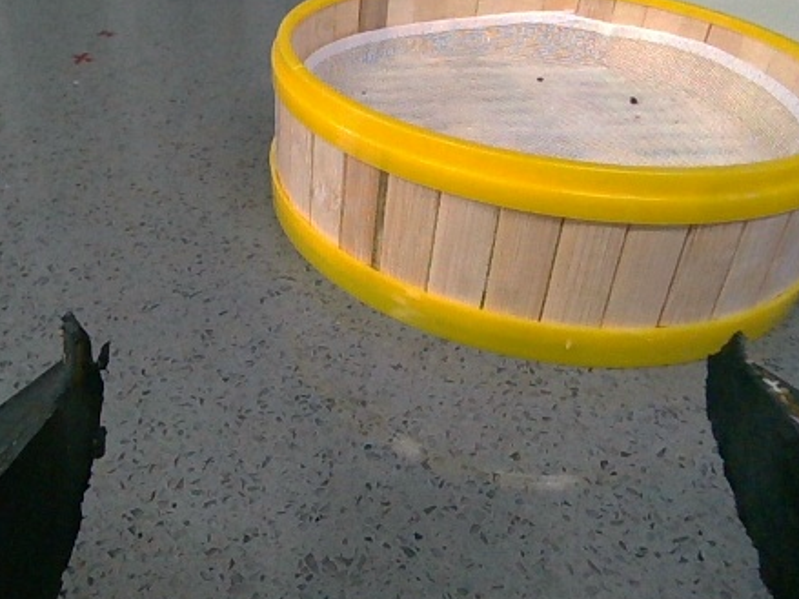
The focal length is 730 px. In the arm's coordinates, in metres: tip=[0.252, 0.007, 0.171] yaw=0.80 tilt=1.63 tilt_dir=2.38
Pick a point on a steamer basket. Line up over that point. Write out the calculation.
Steamer basket: at (497, 248)
Where the gripper would land: below the image
Gap right in the image: about 0.039 m
Gap up in the image: about 0.099 m
Image right, in the arm's axes = (cos(yaw), sin(yaw)) = (cos(0.80), sin(0.80)) = (0.697, 0.717)
Image up, in the arm's axes = (-sin(yaw), cos(yaw)) = (-0.717, 0.697)
Move = gap right * image right + gap up * image up = 0.039 * (0.697, 0.717) + 0.099 * (-0.717, 0.697) = (-0.044, 0.097) m
Goal = tip + move = (0.252, 0.007) + (-0.044, 0.097) = (0.208, 0.104) m
Distance to move = sqrt((-0.044)^2 + 0.097^2) = 0.107 m
Lined up before the move (within 0.02 m)? 0.107 >= 0.02, so no
